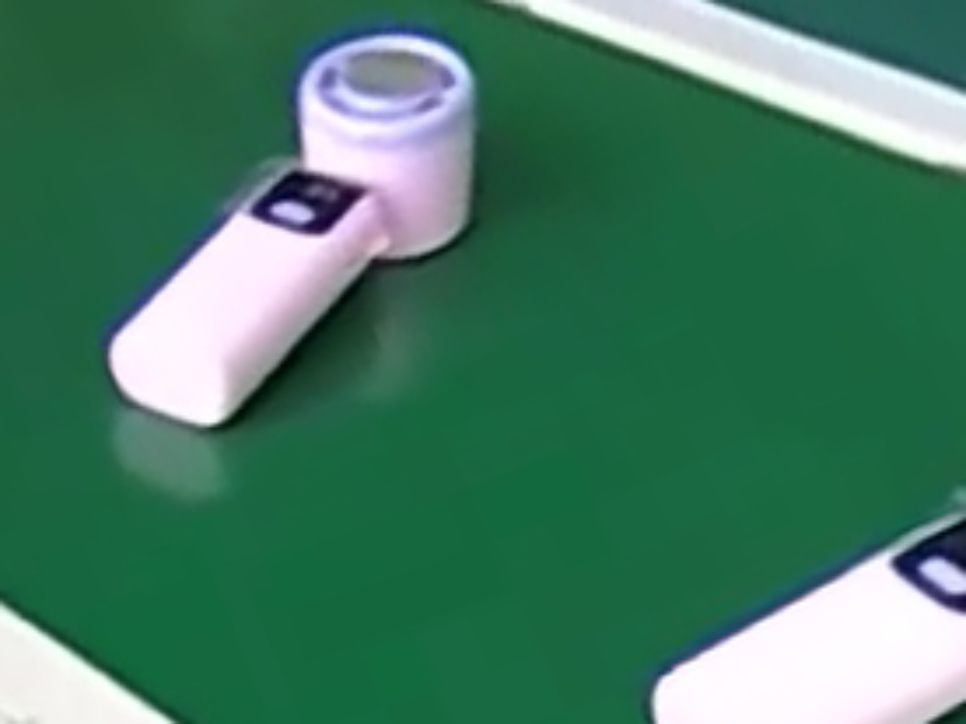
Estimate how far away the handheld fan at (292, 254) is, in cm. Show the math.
Endpoints: (455, 47), (182, 424)
True size ≈ 15.1 cm
Size in the image = √((455 − 182)² + (424 − 47)²) = 465 px
Focal length ≈ 2260 px
Depth = focal length × true size ÷ size in the image = 2260 × 15.1 ÷ 465 = 73.4 cm
